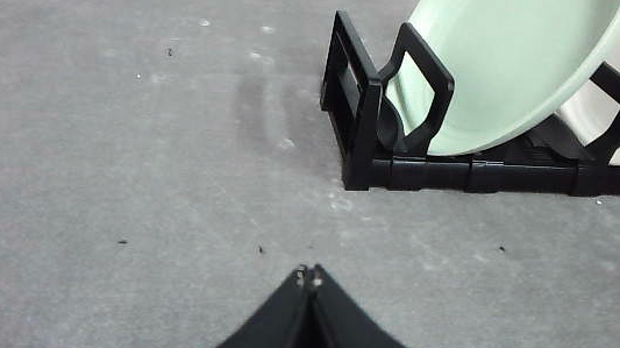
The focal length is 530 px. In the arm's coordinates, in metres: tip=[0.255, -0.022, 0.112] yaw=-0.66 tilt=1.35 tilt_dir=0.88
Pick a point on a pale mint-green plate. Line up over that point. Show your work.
Pale mint-green plate: pixel (524, 13)
Where the gripper would land: below the image
Error right in the image: about 0.147 m
Error up in the image: about 0.267 m
Image right, in the arm's axes = (cos(yaw), sin(yaw)) = (cos(-0.66), sin(-0.66)) = (0.790, -0.613)
Image up, in the arm's axes = (-sin(yaw), cos(yaw)) = (0.613, 0.790)
Move = error right * image right + error up * image up = 0.147 * (0.790, -0.613) + 0.267 * (0.613, 0.790) = (0.280, 0.121) m
New position = tip + move = (0.255, -0.022) + (0.280, 0.121) = (0.535, 0.099) m
Distance to move = sqrt(0.280^2 + 0.121^2) = 0.305 m
Already lined up (within 0.02 m)? 0.305 >= 0.02, so no
